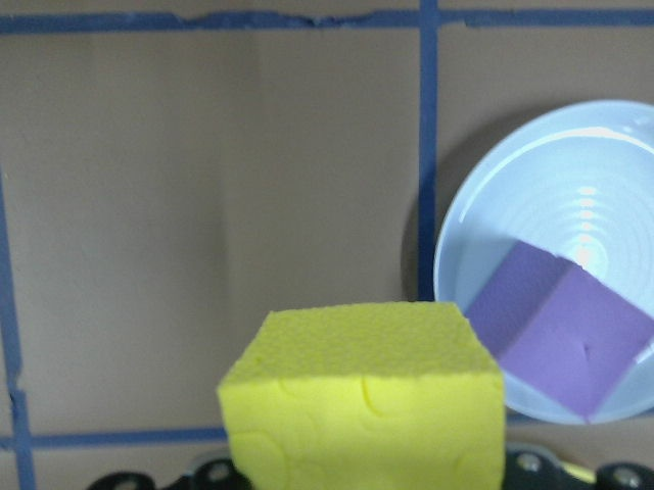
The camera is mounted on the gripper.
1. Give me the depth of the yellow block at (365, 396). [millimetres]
Looks like 105 mm.
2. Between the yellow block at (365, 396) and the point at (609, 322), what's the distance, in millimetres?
Around 175 mm.
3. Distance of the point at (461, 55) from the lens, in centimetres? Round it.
Roughly 26 cm from the viewpoint.
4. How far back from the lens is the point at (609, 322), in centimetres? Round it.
Somewhere near 23 cm.
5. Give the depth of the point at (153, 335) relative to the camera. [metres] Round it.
Maybe 0.28 m.
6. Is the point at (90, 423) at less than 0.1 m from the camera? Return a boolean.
false
